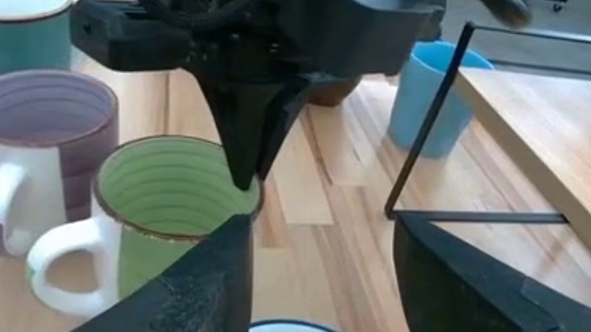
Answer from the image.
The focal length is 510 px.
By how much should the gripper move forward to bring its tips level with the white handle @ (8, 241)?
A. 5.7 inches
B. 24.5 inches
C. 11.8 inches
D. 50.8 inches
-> A
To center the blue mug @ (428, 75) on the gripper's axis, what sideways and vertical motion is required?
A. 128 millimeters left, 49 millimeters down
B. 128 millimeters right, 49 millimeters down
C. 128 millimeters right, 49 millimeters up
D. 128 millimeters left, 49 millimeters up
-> B
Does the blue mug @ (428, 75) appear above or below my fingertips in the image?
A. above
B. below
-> A
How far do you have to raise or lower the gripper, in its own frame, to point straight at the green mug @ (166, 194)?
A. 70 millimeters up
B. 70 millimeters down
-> B
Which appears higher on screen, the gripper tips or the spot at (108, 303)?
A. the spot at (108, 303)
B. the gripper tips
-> B
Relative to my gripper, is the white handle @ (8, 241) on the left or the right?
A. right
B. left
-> B
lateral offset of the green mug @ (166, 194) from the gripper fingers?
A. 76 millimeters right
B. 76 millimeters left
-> B
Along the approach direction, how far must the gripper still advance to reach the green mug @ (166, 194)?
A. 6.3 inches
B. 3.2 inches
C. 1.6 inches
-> A
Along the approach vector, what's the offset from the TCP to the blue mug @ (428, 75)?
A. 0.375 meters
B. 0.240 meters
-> A
